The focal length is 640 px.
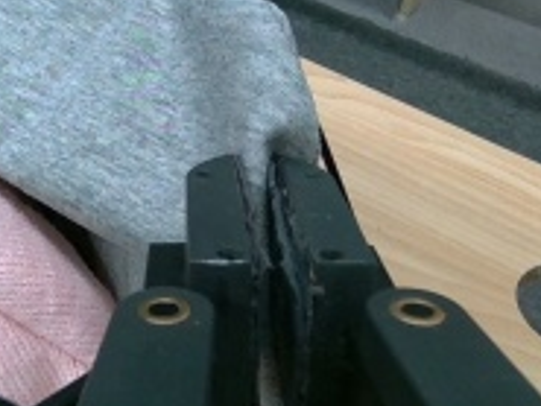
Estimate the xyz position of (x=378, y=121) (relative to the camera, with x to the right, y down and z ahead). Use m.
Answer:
(0.067, -0.052, 0.412)

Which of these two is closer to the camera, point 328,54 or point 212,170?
point 212,170

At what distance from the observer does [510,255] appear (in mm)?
350

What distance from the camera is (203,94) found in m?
0.135

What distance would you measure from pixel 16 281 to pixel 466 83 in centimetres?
131.4

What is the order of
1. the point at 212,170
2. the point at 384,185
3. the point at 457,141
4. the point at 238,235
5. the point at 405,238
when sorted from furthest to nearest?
the point at 457,141
the point at 384,185
the point at 405,238
the point at 212,170
the point at 238,235

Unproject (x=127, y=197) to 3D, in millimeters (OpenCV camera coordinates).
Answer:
(-28, -1, 123)

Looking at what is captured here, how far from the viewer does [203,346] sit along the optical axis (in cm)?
6.5

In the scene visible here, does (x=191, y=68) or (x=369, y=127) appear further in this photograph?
(x=369, y=127)

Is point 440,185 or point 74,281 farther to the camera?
point 440,185

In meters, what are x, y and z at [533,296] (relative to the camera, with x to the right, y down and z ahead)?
(0.131, 0.047, 0.338)

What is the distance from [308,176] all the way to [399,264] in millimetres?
250

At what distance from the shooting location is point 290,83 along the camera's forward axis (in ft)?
0.410

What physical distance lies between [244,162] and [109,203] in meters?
0.028

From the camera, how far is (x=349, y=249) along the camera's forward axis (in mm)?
80

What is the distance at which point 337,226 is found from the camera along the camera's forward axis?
0.283ft

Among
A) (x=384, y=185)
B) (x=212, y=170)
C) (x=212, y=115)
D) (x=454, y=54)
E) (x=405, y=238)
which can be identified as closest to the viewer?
(x=212, y=170)

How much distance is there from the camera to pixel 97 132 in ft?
0.434

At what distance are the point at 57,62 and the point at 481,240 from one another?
0.272m

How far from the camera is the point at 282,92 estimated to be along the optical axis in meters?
0.122

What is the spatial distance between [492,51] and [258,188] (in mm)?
1411

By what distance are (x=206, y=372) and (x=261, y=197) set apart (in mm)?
54

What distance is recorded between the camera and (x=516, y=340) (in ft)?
1.047
